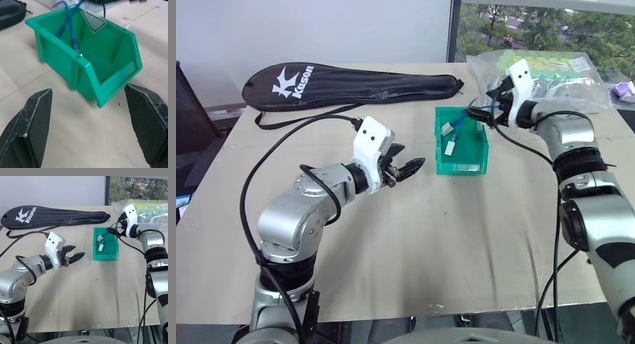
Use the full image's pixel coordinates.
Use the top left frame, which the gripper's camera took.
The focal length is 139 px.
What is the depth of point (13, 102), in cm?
21.5
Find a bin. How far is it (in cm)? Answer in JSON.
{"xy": [86, 66], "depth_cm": 16.5}
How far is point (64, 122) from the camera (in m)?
0.199
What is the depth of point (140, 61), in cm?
22.3
